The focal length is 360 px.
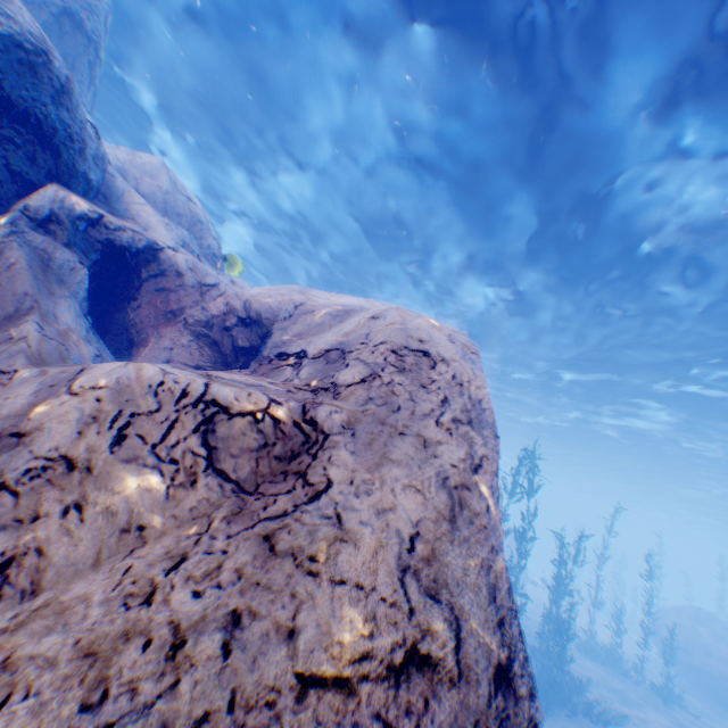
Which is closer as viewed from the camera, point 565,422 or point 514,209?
point 514,209

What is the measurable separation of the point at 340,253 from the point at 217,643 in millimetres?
16550

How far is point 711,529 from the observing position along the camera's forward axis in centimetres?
4400

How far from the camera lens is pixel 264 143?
482 inches

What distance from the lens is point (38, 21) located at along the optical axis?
21.6 ft

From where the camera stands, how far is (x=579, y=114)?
803cm

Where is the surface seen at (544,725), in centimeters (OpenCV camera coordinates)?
(543, 1088, 1096)

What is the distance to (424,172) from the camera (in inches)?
431

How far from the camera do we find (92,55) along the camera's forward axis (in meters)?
7.63

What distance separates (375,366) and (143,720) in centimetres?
252

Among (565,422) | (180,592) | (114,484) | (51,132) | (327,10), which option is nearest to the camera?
(180,592)

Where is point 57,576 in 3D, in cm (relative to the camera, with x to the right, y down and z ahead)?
(-149, 103, 177)

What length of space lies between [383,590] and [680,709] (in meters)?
22.0

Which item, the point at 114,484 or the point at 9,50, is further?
the point at 9,50

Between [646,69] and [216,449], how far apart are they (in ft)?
32.6

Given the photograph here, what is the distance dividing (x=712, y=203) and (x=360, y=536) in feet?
38.8

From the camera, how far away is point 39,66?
3.86 metres

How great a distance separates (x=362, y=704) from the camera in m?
1.54

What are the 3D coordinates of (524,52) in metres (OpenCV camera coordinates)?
(3.26, -6.30, 7.37)

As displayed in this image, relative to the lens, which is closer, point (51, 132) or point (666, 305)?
point (51, 132)

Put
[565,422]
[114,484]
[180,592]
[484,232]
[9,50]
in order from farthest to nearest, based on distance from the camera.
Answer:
[565,422]
[484,232]
[9,50]
[114,484]
[180,592]

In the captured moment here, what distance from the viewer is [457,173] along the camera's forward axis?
10.6 meters

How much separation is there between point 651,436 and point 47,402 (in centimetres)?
3007
